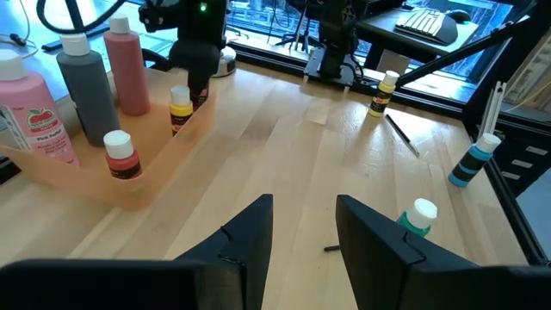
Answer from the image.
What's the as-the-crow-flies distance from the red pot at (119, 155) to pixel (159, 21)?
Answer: about 19.4 centimetres
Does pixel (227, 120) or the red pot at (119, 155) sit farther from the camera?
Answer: pixel (227, 120)
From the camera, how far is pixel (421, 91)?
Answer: about 72.8 centimetres
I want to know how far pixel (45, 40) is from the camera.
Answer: about 236.2 centimetres
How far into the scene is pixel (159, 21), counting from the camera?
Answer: about 37.5 centimetres
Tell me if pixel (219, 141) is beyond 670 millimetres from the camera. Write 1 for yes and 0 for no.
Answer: 0
